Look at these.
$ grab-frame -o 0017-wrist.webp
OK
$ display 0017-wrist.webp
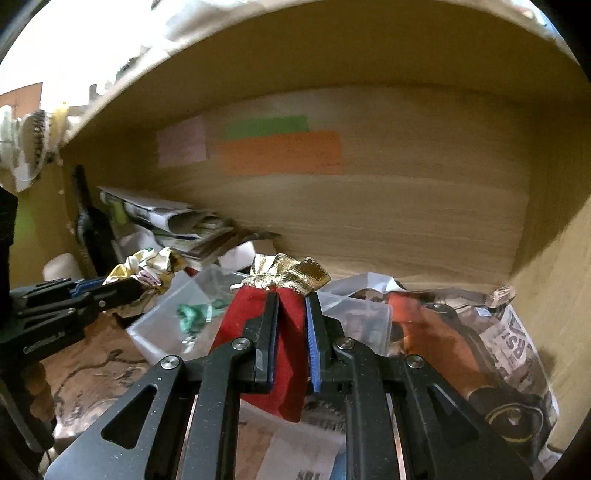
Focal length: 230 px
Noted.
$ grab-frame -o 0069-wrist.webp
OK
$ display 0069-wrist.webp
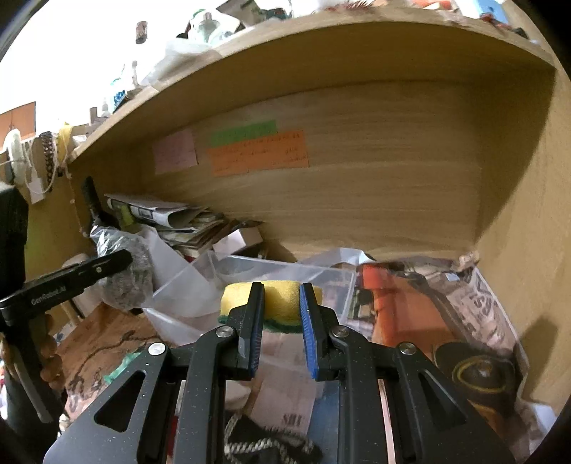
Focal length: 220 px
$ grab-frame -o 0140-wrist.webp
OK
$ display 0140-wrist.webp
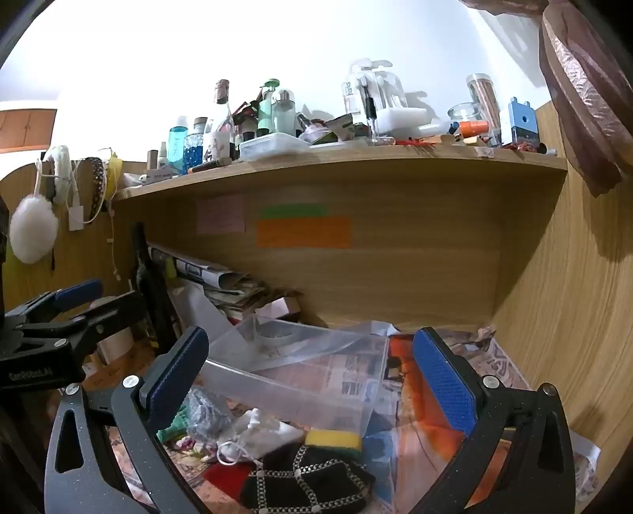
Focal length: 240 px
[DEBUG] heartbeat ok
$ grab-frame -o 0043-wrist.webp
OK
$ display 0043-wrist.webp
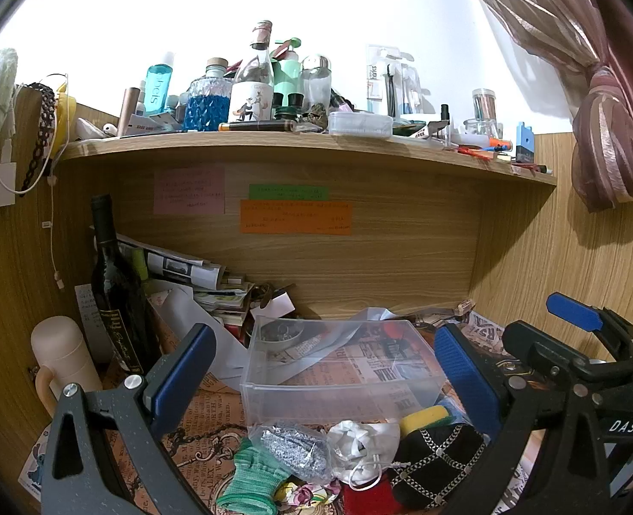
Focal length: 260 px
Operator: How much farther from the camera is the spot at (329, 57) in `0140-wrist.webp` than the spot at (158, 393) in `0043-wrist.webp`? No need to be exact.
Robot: 0.34 m
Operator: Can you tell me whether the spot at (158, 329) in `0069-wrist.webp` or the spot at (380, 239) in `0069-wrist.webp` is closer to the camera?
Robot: the spot at (158, 329) in `0069-wrist.webp`
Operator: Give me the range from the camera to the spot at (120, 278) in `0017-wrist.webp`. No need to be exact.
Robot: 0.15 m
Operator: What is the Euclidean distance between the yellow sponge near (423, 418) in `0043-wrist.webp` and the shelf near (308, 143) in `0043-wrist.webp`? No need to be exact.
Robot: 0.33 m
